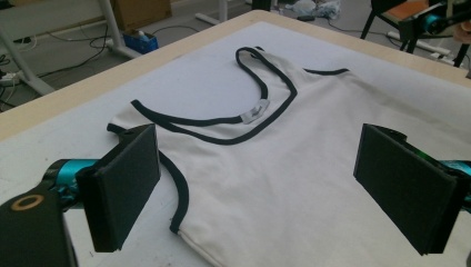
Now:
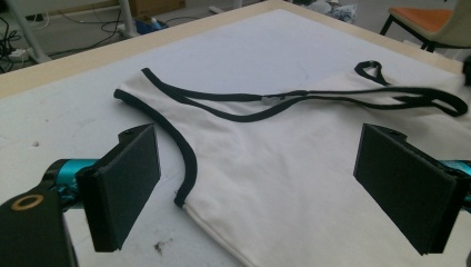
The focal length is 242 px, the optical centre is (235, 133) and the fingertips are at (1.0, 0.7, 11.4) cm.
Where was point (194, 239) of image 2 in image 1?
[190, 263]
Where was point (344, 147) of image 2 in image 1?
[324, 160]
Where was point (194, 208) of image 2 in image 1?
[188, 234]
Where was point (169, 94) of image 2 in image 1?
[159, 123]
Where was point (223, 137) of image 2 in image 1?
[211, 161]
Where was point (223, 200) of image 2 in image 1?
[214, 223]
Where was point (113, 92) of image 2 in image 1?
[106, 126]
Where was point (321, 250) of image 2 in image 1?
[304, 262]
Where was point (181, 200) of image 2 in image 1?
[176, 227]
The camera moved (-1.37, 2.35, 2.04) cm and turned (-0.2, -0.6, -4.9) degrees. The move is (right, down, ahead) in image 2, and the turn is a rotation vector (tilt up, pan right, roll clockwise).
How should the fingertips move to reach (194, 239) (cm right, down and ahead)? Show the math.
Same point in image 1: (190, 263)
Lens distortion: small
With the camera's turn undone = (190, 263) rotated by (0.2, 0.6, 4.9) degrees = (182, 257)
Disparity in y = 257 - 239 = 18 px
Pixels from centre = 257 - 133 = 124 px
Depth = (focal length · move down - pixels from centre · move ahead) / disparity = (242 · 2.35 - 124 · 2.04) / 18 = (568.7 - 252.96) / 18 = 315.74 / 18 = 17.5 cm
Right of the camera = (x - centre x) · depth / focal length = (194 - 235) · 17.5 / 242 = -3.0 cm
Down from the camera = (y - centre y) · depth / focal length = (239 - 133) · 17.5 / 242 = 7.7 cm
From the fingertips = (right, down, depth) - fingertips = (-3.0, 7.7, 17.5) - (1.0, 0.7, 11.4) = (-4.0, 7.0, 6.1) cm
Would closing now pinch that exact spot? no
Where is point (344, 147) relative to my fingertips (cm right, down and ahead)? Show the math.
Same point in image 1: (324, 160)
Lens distortion: small
With the camera's turn undone = (324, 160) rotated by (0.2, 0.6, 4.9) degrees = (324, 167)
Disparity in x = 324 - 344 = -20 px
Pixels from centre = 324 - 235 = 89 px
Depth = (focal length · move right - pixels from centre · move ahead) / disparity = (242 · (-1.37) - 89 · 2.04) / (-20) = (-331.54 - 181.56) / (-20) = -513.1 / (-20) = 25.7 cm
Right of the camera = (x - centre x) · depth / focal length = (344 - 235) · 25.7 / 242 = 11.6 cm
Down from the camera = (y - centre y) · depth / focal length = (147 - 133) · 25.7 / 242 = 1.5 cm
From the fingertips = (right, down, depth) - fingertips = (11.6, 1.5, 25.7) - (1.0, 0.7, 11.4) = (10.6, 0.8, 14.3) cm
Would closing now pinch that exact spot? no
